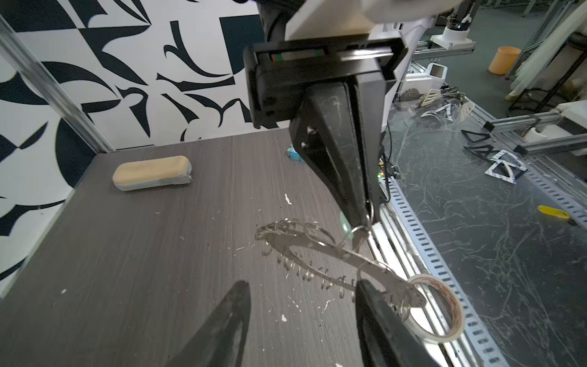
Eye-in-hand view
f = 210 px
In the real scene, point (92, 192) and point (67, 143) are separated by 17.0 cm, point to point.
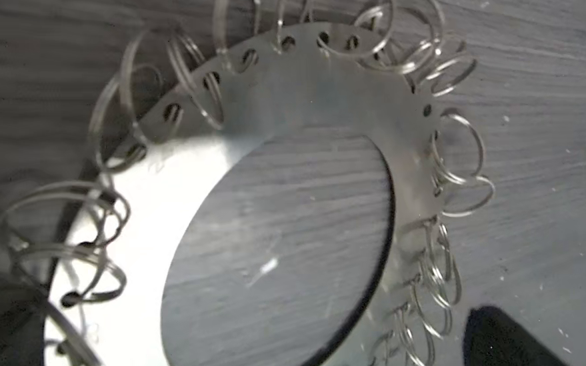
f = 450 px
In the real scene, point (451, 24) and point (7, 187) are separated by 13.9 cm, point to point.
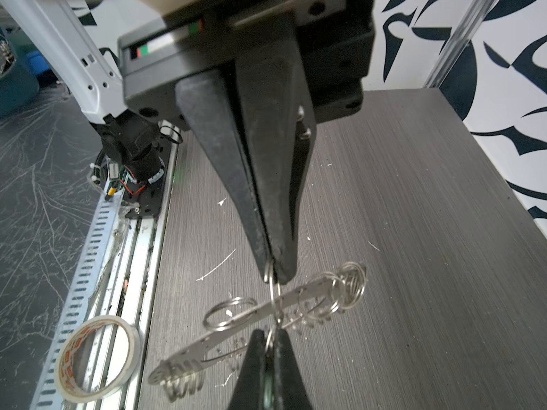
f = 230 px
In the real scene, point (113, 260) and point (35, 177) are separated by 26.6 cm, point to point.
